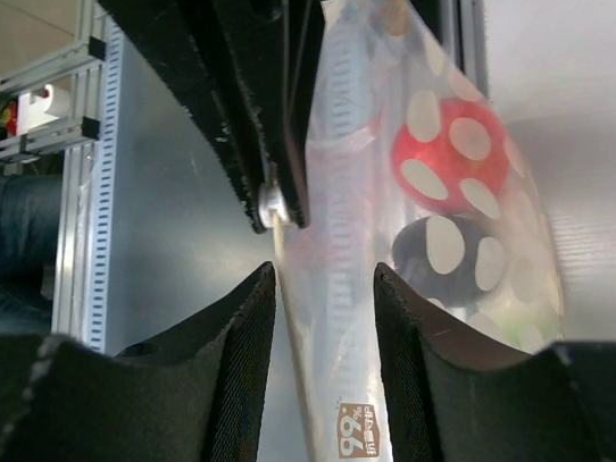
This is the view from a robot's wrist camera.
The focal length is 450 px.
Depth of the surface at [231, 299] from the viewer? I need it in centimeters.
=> Looks like 10.8 centimeters.
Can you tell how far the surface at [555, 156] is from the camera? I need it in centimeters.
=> Its depth is about 33.2 centimeters.
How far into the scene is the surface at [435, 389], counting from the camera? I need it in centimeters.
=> Its depth is about 6.2 centimeters.
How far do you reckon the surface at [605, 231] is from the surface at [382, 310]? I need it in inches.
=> I'd say 10.6 inches.
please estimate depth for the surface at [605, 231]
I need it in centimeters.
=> Estimated at 31.2 centimeters.
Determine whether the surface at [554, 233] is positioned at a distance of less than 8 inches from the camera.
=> no
